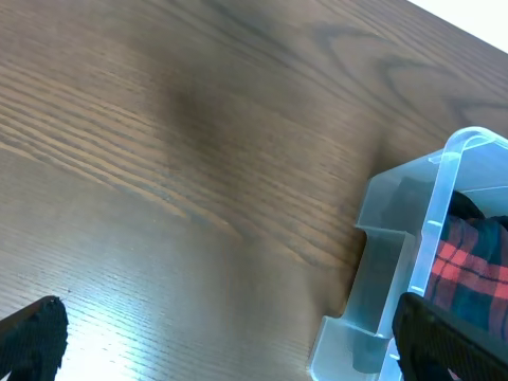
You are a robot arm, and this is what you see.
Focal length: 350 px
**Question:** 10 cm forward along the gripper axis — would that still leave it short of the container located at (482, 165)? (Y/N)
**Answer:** Y

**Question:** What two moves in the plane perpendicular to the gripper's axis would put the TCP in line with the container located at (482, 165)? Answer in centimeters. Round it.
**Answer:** right by 23 cm, down by 4 cm

